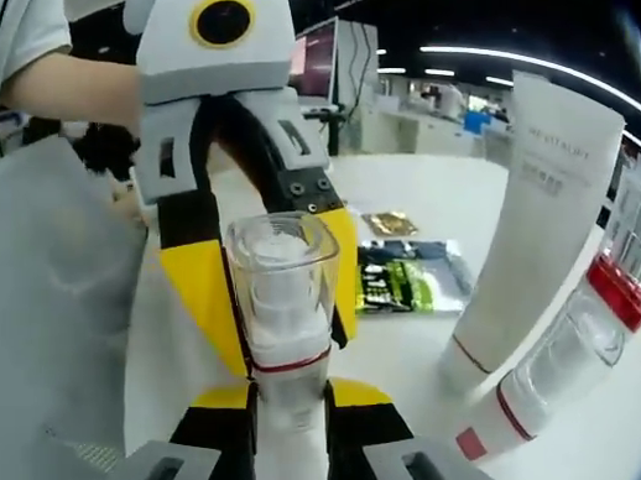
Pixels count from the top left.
what depth is the small white bottle near (283, 254) at
In centimeters, please.
=> 6.8 centimetres
width check, the small white bottle near (283, 254) vs 5 centimetres: is it wider
Answer yes or no.
=> no
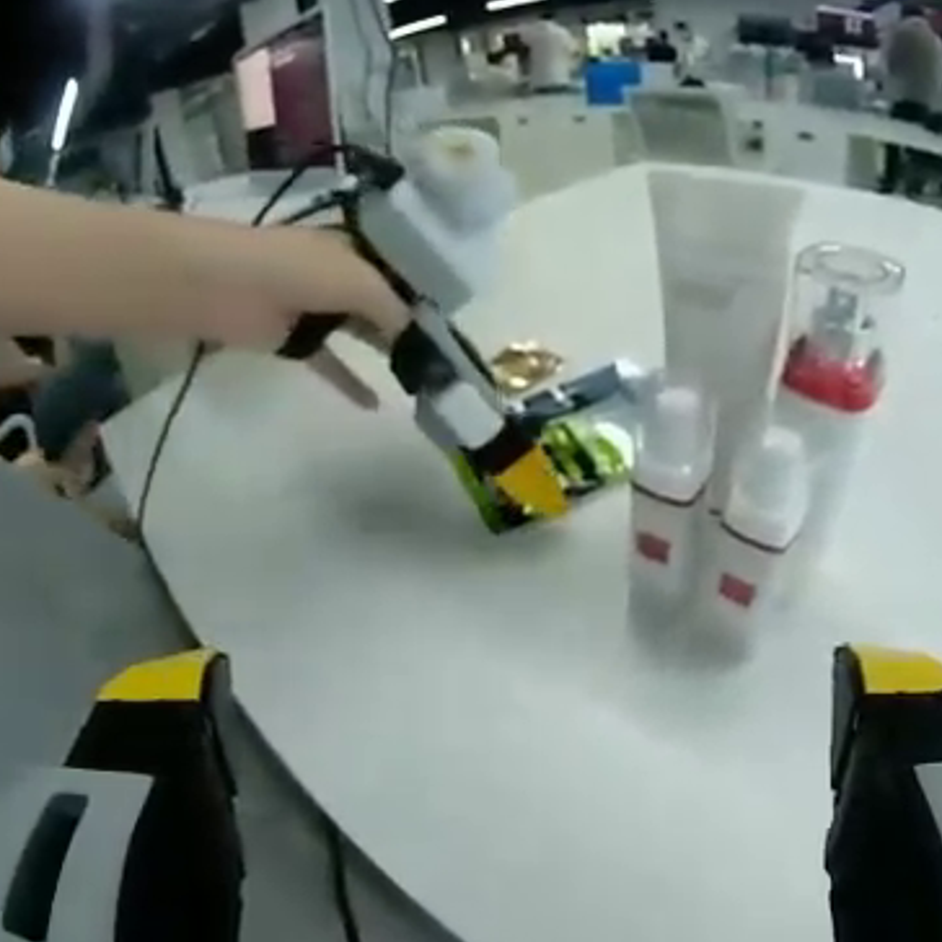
what depth is the small white bottle near (676, 428) at
In centimeters, please.
=> 19.3 centimetres
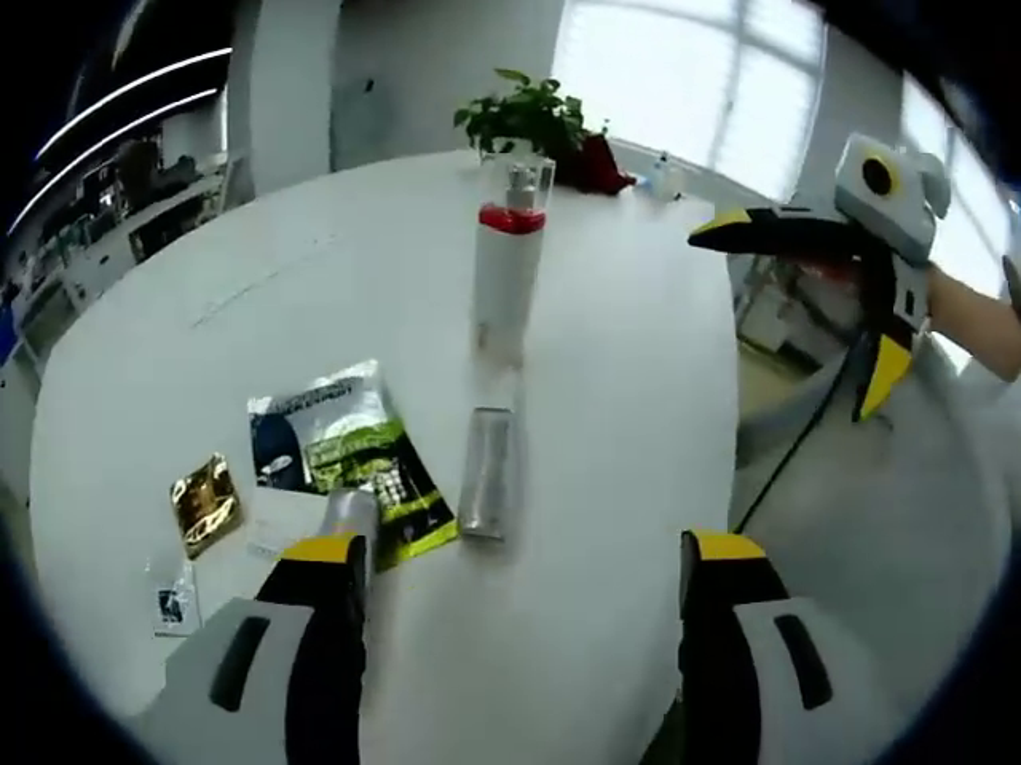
what depth is the potted plant near (533, 118) at
In centimeters, please.
=> 67.7 centimetres
